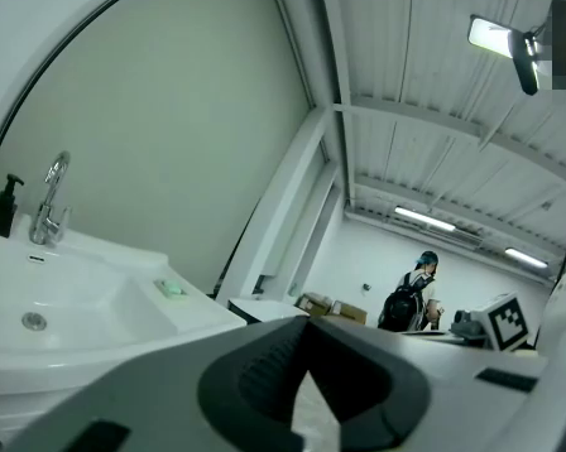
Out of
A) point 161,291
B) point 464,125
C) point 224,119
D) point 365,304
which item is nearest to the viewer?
point 161,291

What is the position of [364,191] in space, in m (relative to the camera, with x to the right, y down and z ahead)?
(1.599, -0.695, 3.489)

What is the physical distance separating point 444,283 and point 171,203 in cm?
483.8

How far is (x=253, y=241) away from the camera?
5.268 feet

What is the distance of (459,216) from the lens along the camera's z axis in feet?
7.966

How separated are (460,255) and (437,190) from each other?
2.097m

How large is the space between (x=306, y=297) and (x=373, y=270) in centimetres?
189.8

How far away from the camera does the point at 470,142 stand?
1.238 meters

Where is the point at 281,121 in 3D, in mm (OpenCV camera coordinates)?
(-33, -892, 1511)

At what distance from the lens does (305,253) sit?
3.264m

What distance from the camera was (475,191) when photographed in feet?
6.443

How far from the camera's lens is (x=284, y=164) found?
1.713 metres

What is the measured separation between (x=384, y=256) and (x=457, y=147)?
9.547ft

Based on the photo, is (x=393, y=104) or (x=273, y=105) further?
(x=393, y=104)

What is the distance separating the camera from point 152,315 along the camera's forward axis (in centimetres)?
41.8

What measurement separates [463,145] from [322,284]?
3727 mm

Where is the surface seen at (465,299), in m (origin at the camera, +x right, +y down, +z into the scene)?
(3.945, 1.678, 2.892)

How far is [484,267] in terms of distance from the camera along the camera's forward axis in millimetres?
2886

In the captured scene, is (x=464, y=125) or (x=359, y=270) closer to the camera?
(x=464, y=125)

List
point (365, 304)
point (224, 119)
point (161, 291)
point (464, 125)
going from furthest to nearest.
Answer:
point (365, 304) → point (464, 125) → point (224, 119) → point (161, 291)

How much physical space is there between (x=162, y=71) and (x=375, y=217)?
171.56 inches

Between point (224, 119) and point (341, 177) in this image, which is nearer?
point (224, 119)

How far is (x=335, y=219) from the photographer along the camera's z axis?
3700 millimetres
